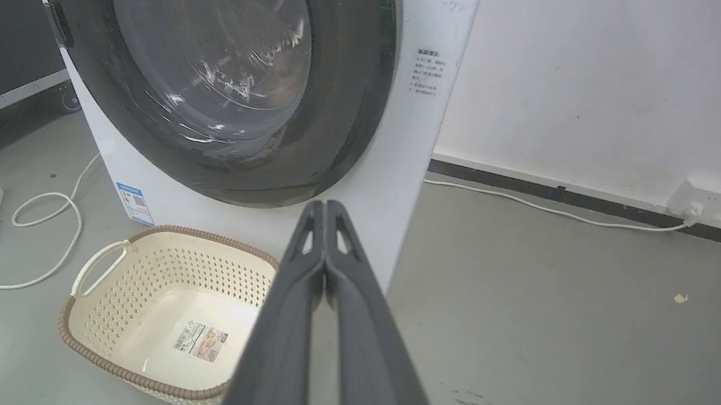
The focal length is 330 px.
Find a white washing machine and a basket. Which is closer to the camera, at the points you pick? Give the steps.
White washing machine: at (262, 62), depth ≈ 44.3 cm
Basket: at (158, 323), depth ≈ 60.1 cm
Compare the depths: 44.3 < 60.1
Closer: white washing machine
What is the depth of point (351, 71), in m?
0.329
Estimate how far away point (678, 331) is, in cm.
61.8
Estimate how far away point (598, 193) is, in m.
0.852
